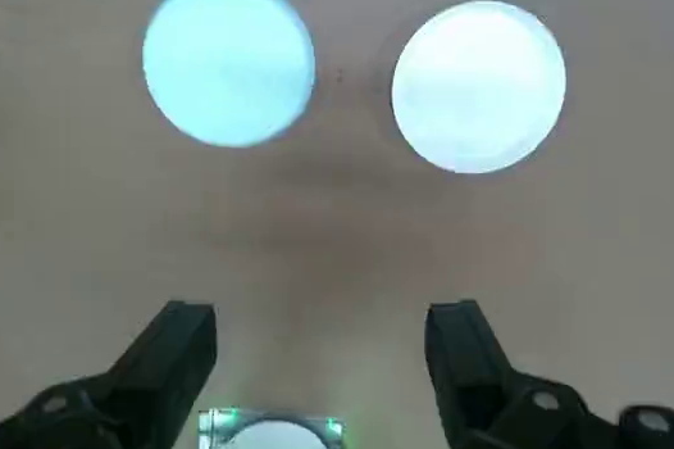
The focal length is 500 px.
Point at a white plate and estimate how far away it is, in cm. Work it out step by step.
Pixel: (479, 86)
Edges: (416, 150), (542, 23)
Span in the image = √((542 - 416)² + (150 - 23)²) = 179 px
Real span ≈ 18.4 cm
Depth = focal length · real span / span in the image = 500 · 18.4 / 179 = 51.4 cm
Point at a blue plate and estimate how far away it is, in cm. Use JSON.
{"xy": [227, 63], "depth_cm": 50.8}
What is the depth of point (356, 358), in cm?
65.4
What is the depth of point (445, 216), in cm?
58.9
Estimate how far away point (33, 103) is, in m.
0.542
